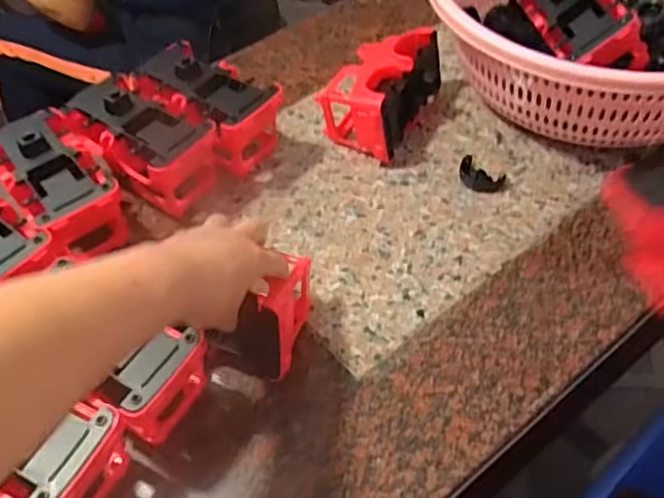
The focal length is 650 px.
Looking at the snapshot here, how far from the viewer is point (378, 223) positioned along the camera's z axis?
0.65 meters

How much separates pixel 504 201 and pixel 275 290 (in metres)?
0.28

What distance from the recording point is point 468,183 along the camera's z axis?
2.224 ft

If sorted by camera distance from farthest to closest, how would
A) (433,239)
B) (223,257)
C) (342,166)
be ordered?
(342,166), (433,239), (223,257)

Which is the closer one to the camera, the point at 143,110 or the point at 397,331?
the point at 397,331

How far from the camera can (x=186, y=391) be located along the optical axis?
1.710 ft

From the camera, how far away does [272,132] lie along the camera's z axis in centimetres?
71.9

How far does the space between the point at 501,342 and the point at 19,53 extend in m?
1.16

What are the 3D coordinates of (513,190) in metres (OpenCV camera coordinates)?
(0.186, -0.060, 0.670)

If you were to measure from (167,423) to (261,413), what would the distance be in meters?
0.07

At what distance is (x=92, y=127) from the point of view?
0.65 m

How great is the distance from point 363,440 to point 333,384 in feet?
0.18

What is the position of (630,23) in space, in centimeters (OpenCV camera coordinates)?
(29.7, -22.4, 64.9)

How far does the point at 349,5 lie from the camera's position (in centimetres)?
91.5

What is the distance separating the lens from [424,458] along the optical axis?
1.625 ft

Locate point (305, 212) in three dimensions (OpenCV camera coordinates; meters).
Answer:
(-0.028, -0.038, 0.670)

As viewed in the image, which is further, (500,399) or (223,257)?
(500,399)

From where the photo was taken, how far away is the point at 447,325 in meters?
0.57

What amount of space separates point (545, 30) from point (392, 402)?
1.509ft

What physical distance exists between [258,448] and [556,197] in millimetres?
384

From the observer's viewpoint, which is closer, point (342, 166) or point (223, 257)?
point (223, 257)

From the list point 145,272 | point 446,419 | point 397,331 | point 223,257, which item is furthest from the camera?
point 397,331

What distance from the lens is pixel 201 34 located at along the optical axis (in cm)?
119.2
